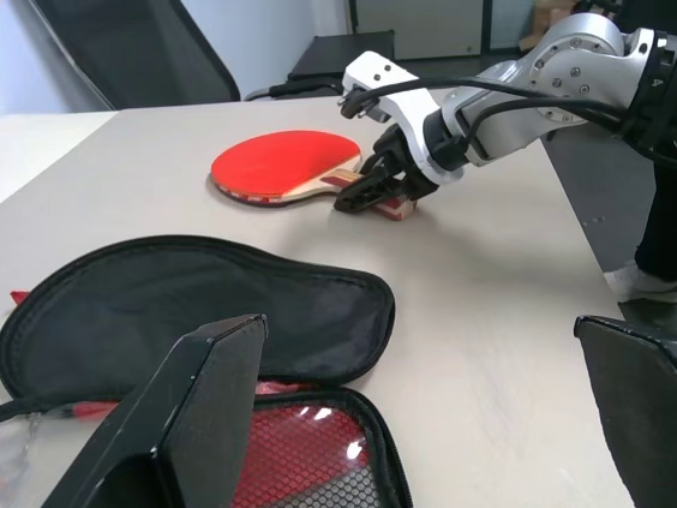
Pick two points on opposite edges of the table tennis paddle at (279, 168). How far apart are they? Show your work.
Physical size: about 15.3 cm
Endpoints: (212, 181), (360, 154)
Size in the image = sqrt((360 - 212)^2 + (181 - 154)^2) = 150 px
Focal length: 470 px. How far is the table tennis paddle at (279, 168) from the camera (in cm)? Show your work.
Distance from the camera = focal length * physical size / size in the image = 470 * 15.3 / 150 = 47.9 cm
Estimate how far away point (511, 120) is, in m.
0.322
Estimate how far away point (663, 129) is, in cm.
27.5
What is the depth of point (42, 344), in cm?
30.9
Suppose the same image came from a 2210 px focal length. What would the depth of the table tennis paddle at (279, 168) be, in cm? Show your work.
Distance from the camera = focal length * physical size / size in the image = 2210 * 15.3 / 150 = 225.4 cm
